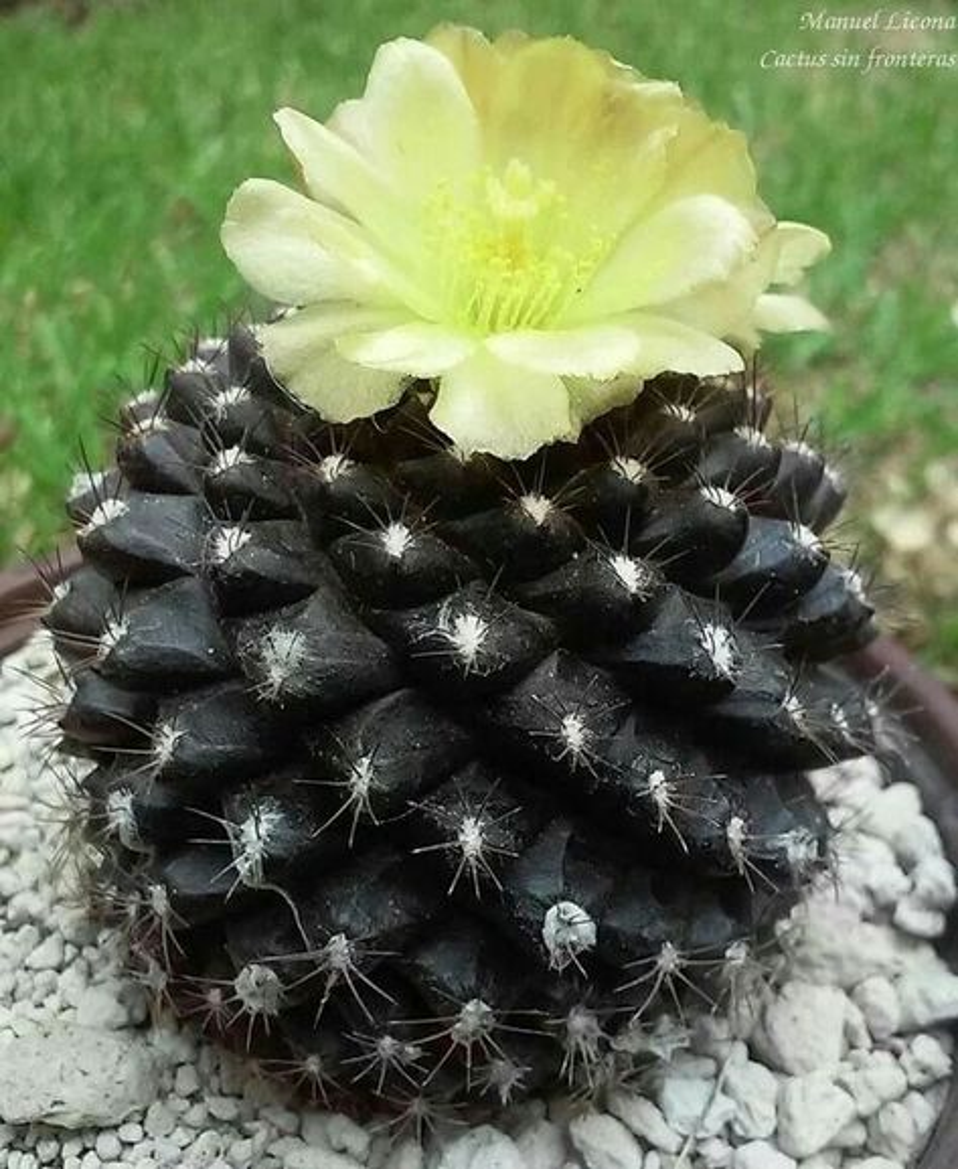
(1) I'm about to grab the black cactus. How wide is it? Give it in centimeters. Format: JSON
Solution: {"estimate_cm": 6.6}
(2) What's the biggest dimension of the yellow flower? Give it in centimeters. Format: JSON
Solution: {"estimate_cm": 4.9}
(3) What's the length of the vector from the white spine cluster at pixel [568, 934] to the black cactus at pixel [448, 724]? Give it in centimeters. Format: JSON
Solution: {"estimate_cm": 1.9}
